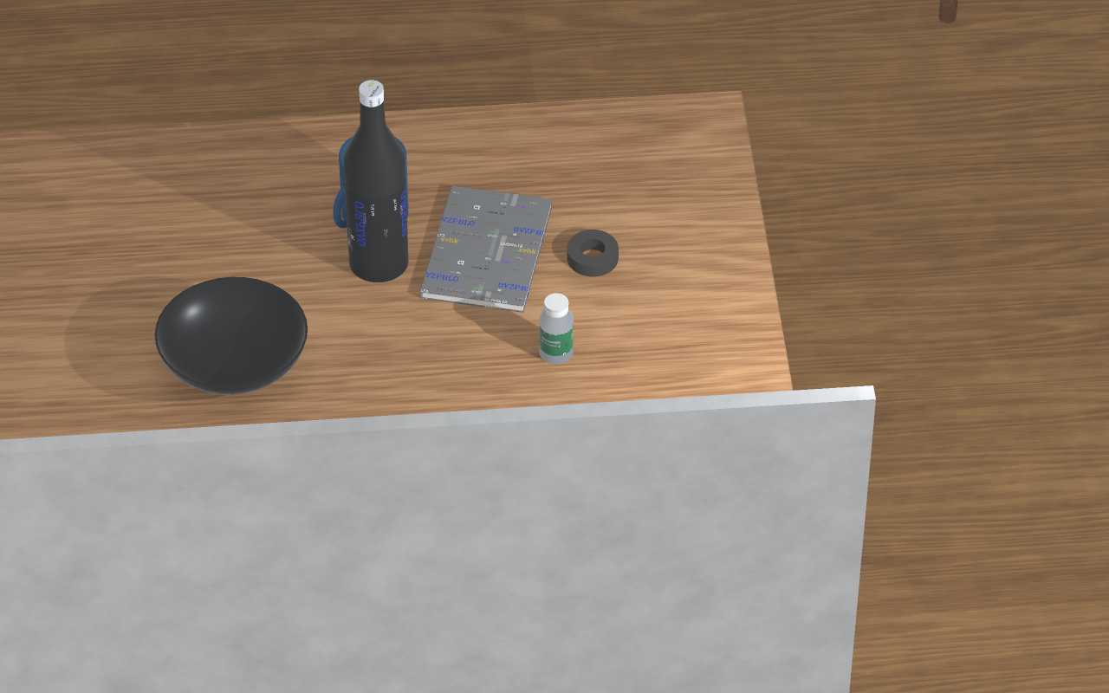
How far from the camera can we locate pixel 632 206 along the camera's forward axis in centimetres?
509.5

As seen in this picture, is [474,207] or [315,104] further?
[315,104]

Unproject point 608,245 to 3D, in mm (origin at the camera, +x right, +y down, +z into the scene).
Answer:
(69, -129, 5020)

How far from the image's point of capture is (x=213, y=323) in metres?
4.936

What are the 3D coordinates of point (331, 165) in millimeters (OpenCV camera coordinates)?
(-292, -236, 5146)

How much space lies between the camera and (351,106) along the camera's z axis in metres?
6.199

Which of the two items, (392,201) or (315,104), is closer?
(392,201)

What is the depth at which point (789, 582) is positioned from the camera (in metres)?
4.437

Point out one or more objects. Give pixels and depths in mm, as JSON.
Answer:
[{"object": "bowl", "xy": [231, 334], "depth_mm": 4932}, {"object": "bottle", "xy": [556, 330], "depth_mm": 4859}]

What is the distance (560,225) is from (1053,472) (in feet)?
3.256

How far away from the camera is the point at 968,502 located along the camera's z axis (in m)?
5.635

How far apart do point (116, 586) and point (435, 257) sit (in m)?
0.838

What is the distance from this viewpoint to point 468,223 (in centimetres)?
505.6

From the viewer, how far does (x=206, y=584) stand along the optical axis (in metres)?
4.353

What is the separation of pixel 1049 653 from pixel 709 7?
4.605 feet

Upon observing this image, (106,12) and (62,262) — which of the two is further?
(106,12)

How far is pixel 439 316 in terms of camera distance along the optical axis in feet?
16.272

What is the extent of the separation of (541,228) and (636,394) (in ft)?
0.992
